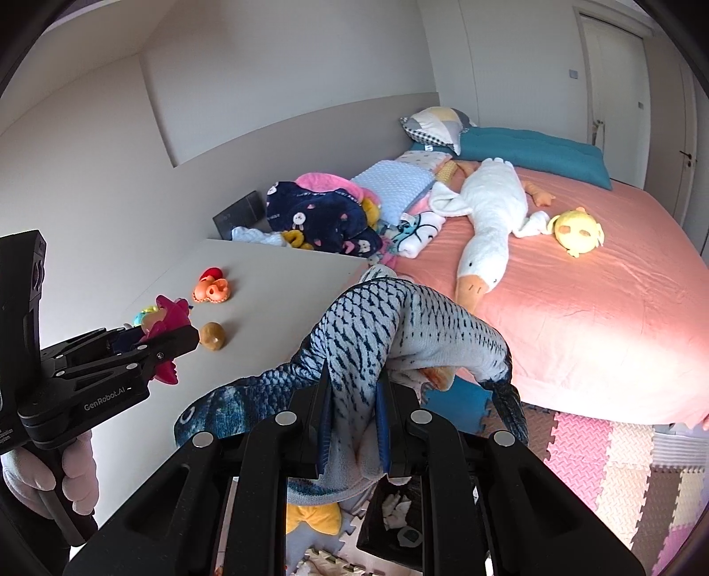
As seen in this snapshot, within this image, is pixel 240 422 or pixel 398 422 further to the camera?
pixel 240 422

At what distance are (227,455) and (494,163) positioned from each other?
49.62 inches

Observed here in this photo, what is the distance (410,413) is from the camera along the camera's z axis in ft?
0.271

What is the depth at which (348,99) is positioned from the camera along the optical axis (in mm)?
1010

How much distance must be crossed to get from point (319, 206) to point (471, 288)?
17.27 inches

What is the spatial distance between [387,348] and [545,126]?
116.55 inches

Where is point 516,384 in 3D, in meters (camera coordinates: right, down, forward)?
(0.551, 0.294, 0.772)

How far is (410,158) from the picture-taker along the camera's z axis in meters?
1.375

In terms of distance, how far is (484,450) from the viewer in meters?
0.066

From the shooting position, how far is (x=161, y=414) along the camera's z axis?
10.23 inches

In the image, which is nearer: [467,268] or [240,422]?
[240,422]

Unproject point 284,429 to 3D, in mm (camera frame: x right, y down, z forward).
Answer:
(-21, 39, 71)

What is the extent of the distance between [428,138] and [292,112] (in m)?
1.045

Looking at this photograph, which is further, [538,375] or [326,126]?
[326,126]

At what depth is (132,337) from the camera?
0.154 metres

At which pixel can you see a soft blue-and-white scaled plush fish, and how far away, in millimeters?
(399, 328), 118 millimeters

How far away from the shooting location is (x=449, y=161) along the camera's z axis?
54.35 inches

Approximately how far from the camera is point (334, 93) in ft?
3.021
